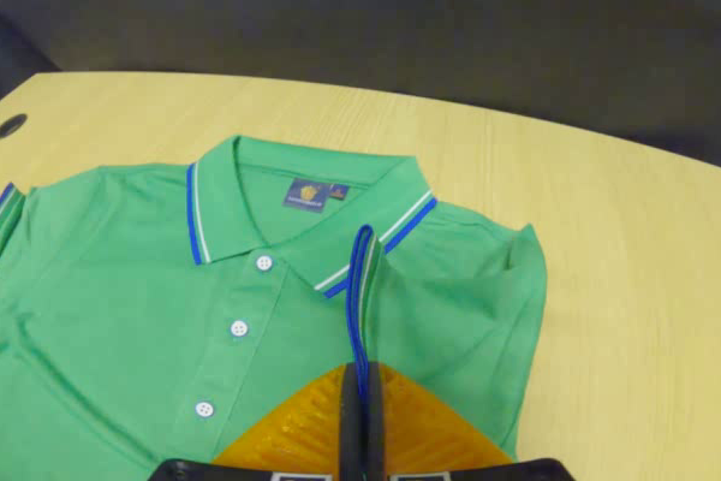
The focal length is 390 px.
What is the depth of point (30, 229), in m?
0.222
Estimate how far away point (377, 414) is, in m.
0.101
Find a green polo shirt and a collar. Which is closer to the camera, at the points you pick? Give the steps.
Green polo shirt: at (152, 280), depth ≈ 20.1 cm
Collar: at (392, 202), depth ≈ 25.8 cm
Compare the depths: 20.1 < 25.8
Answer: green polo shirt
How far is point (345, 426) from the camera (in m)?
0.096
